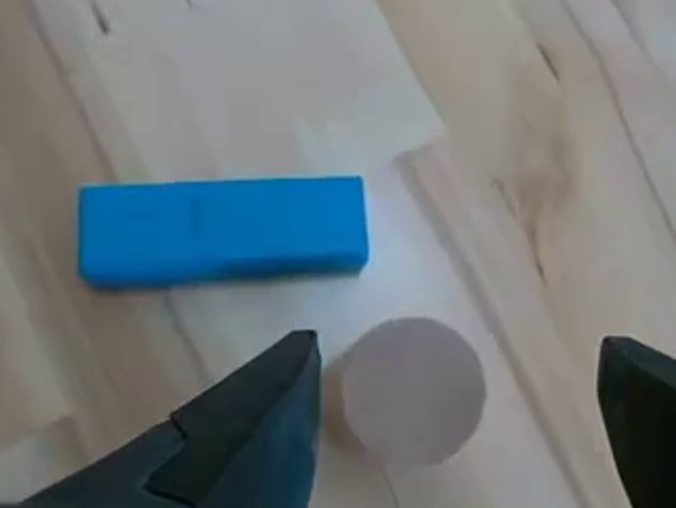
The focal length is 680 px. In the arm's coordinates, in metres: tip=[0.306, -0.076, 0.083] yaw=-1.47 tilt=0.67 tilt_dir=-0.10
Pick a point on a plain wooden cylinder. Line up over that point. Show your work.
Plain wooden cylinder: pixel (408, 376)
Spot straight below the gripper: (428, 381)
Error right in the image: about -0.004 m
Error up in the image: about 0.000 m
Image right, in the arm's axes = (cos(yaw), sin(yaw)) = (cos(-1.47), sin(-1.47)) = (0.101, -0.995)
Image up, in the arm's axes = (-sin(yaw), cos(yaw)) = (0.995, 0.101)
Move = error right * image right + error up * image up = -0.004 * (0.101, -0.995) + 0.000 * (0.995, 0.101) = (0.000, 0.004) m
Goal = tip + move = (0.306, -0.076) + (0.000, 0.004) = (0.306, -0.072) m
Distance to move = sqrt(0.000^2 + 0.004^2) = 0.004 m
Lined up before moving (within 0.02 m)? 0.004 < 0.02, so yes
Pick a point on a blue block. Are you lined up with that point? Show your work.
Blue block: pixel (189, 231)
Spot straight below the gripper: (428, 381)
Error right in the image: about -0.057 m
Error up in the image: about 0.042 m
Image right, in the arm's axes = (cos(yaw), sin(yaw)) = (cos(-1.47), sin(-1.47)) = (0.101, -0.995)
Image up, in the arm's axes = (-sin(yaw), cos(yaw)) = (0.995, 0.101)
Move = error right * image right + error up * image up = -0.057 * (0.101, -0.995) + 0.042 * (0.995, 0.101) = (0.036, 0.061) m
Goal = tip + move = (0.306, -0.076) + (0.036, 0.061) = (0.342, -0.015) m
Distance to move = sqrt(0.036^2 + 0.061^2) = 0.071 m
Lined up (within 0.02 m)? 0.071 >= 0.02, so no
